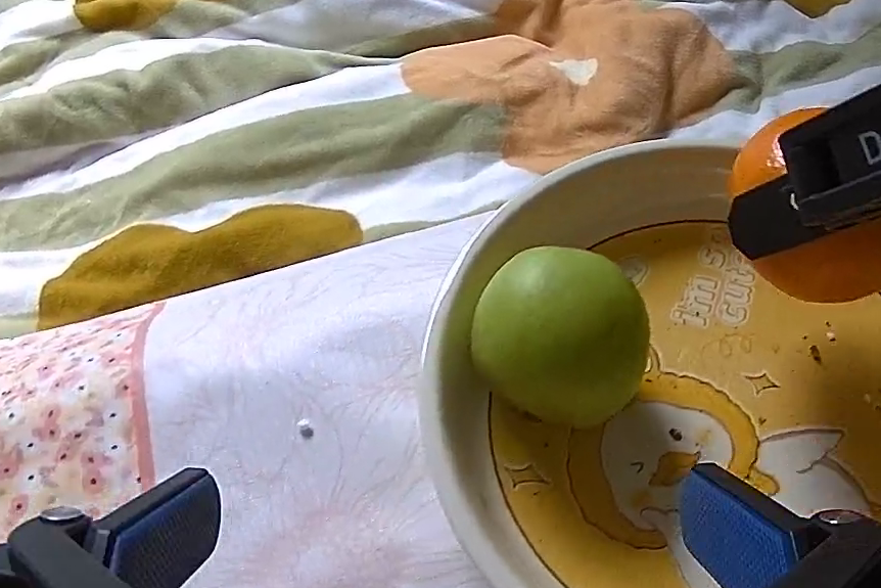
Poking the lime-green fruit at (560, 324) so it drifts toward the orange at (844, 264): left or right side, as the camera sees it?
left
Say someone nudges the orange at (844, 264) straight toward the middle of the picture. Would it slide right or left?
left
